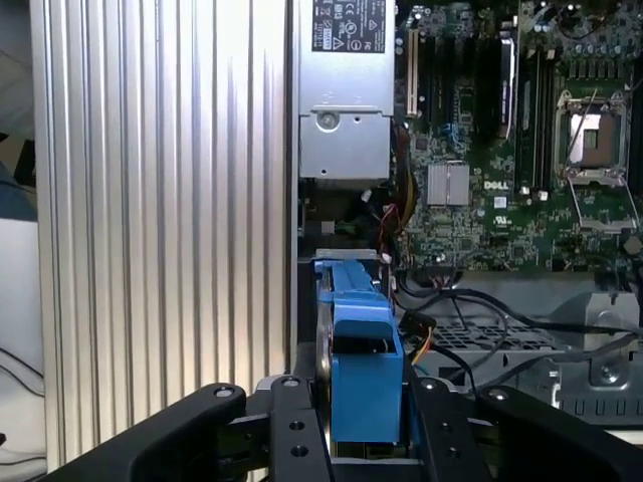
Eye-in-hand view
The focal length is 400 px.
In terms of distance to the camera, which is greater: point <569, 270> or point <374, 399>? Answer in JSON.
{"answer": "point <569, 270>"}
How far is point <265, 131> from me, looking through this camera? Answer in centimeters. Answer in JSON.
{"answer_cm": 43.9}
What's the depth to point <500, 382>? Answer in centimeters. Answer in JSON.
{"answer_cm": 35.2}
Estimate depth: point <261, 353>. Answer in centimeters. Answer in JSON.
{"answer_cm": 45.5}
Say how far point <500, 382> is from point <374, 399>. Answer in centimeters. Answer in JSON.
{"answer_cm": 28.6}
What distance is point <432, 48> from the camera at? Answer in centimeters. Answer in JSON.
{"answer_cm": 40.8}
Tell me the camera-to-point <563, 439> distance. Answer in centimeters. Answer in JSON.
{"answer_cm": 9.1}
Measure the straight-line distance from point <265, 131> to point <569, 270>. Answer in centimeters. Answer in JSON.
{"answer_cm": 36.7}
